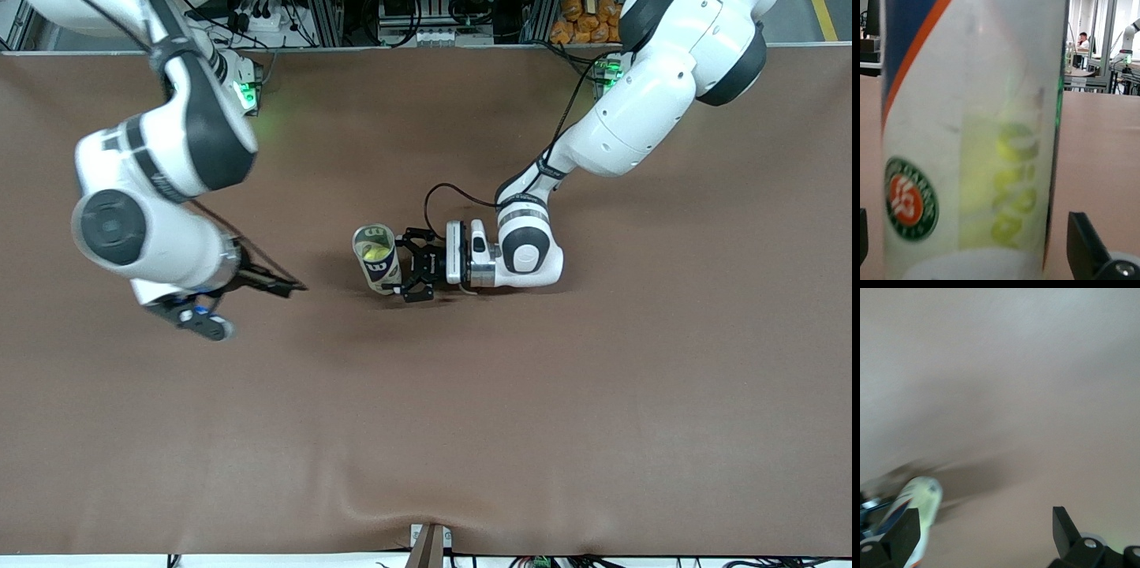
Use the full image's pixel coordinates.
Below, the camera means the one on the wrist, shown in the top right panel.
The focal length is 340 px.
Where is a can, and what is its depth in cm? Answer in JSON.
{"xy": [973, 108], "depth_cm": 10.7}
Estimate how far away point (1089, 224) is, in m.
0.138
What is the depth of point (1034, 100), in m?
0.113
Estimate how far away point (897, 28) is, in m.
0.108
